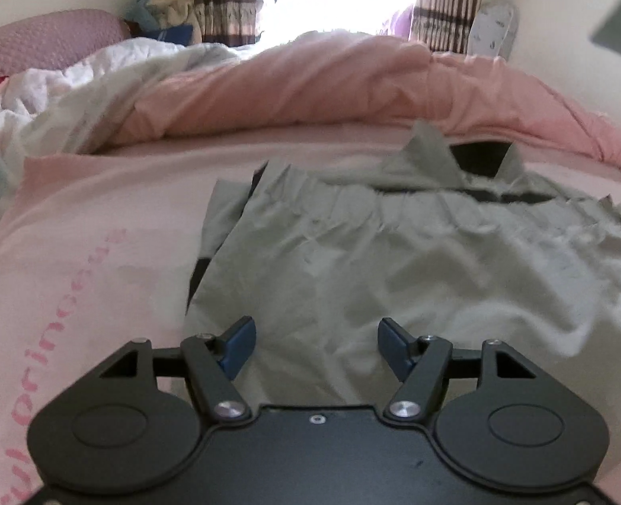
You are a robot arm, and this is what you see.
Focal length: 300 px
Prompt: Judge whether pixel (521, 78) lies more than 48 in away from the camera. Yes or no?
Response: no

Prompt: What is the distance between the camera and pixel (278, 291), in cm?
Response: around 16.8 cm

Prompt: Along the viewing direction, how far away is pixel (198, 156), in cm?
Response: around 33.5 cm

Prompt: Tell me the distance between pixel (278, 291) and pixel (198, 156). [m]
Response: around 0.250 m

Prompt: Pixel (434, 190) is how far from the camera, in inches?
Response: around 10.9 in

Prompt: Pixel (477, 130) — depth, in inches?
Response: around 18.5 in

